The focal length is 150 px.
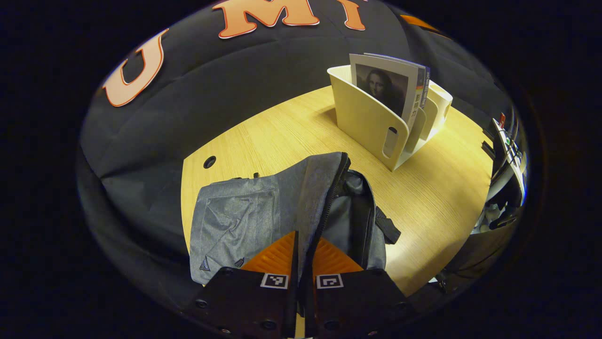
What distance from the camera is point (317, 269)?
0.259 ft

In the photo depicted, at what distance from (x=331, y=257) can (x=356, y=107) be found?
0.298 meters

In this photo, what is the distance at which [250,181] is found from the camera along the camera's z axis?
11.91 inches

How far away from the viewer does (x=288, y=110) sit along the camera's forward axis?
494 mm

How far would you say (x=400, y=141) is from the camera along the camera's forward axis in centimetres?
20.7

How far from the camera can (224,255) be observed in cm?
20.7

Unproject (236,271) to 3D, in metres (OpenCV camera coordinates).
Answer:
(-0.038, 0.067, 0.063)

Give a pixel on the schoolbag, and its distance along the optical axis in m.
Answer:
(244, 212), 0.259 m

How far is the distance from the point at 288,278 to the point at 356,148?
0.334 m

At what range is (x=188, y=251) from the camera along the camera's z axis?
231 millimetres

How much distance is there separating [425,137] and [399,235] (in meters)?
0.304

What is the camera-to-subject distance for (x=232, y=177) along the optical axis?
0.353 m

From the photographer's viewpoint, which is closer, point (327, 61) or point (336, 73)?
point (336, 73)

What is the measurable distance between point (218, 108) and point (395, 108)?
512 mm

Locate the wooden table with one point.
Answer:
(437,198)

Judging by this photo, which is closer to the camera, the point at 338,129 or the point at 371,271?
the point at 371,271

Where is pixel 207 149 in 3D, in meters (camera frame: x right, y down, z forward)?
(-0.342, -0.094, 0.466)

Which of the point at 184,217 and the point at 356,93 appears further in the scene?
the point at 184,217

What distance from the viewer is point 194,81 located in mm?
281
